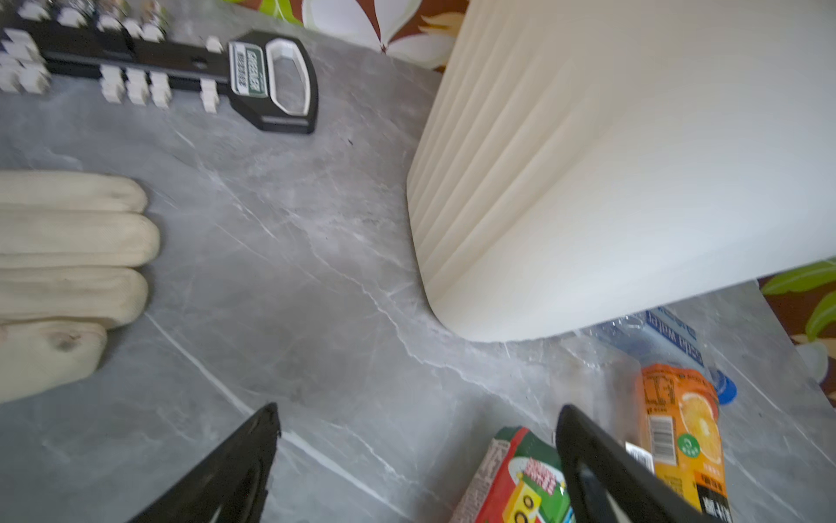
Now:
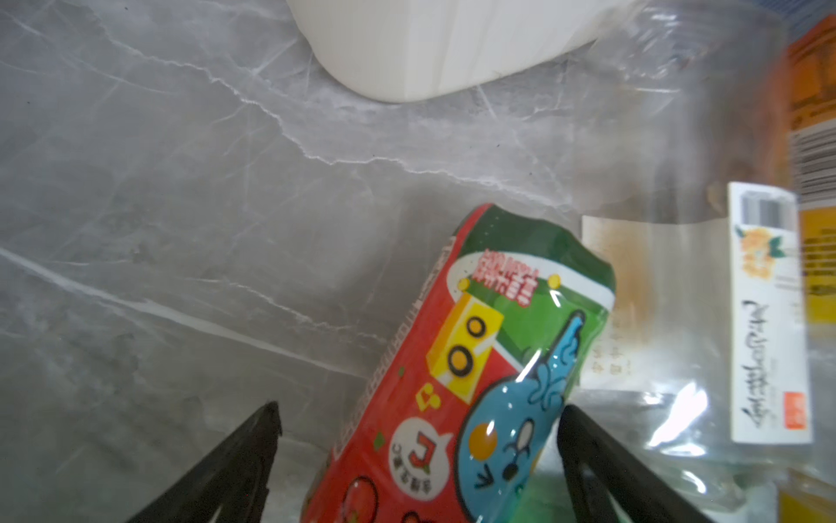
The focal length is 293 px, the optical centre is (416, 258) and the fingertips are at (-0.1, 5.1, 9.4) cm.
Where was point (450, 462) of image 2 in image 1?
out of view
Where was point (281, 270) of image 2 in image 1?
[382, 429]
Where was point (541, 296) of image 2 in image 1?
[557, 491]
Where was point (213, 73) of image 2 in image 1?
[365, 288]
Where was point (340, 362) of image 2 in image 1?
[408, 509]
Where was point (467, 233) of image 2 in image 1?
[518, 444]
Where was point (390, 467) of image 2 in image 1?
out of view
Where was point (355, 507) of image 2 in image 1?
out of view
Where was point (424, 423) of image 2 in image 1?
out of view
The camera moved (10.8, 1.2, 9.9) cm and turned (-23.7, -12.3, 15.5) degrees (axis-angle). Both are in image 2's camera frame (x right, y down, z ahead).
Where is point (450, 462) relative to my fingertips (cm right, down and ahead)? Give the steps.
Same point in image 1: out of view, so can't triangulate
Estimated depth ~ 7.8 cm
Right of the camera ~ 0.9 cm
Down from the camera ~ 5.1 cm
Offset = (right, down, depth) - fingertips = (0.9, 5.1, 7.8) - (-0.1, 5.1, 9.4) = (1.0, 0.0, -1.6) cm
Is that point where the fingertips would close? yes
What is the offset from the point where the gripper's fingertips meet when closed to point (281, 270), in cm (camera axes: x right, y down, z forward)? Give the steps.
Same point in image 1: (382, 429)
Lens distortion: small
Corrected for the turn = (382, 429) rotated by (23.7, 12.3, -15.5) degrees = (472, 288)
Shift in x = 472 - 281 = 191 px
Pixels from centre = 472 - 416 = 56 px
Depth = (focal length * move right - pixels from centre * move ahead) / shift = (293 * 10.8 - 56 * 9.9) / 191 = (3164.4 - 554.4) / 191 = 2610 / 191 = 13.7 cm
Right of the camera = (x - centre x) * depth / focal length = (281 - 416) * 13.7 / 293 = -6.3 cm
Down from the camera = (y - centre y) * depth / focal length = (270 - 258) * 13.7 / 293 = 0.6 cm
Offset = (right, down, depth) - fingertips = (-6.3, 0.6, 13.7) - (-0.1, 5.1, 9.4) = (-6.2, -4.5, 4.3) cm
Is that point where the fingertips would close? no
